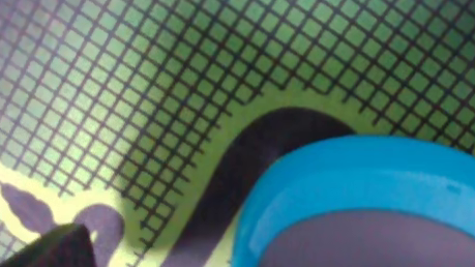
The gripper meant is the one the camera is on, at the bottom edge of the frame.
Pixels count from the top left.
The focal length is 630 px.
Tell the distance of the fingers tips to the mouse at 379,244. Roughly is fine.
3 centimetres
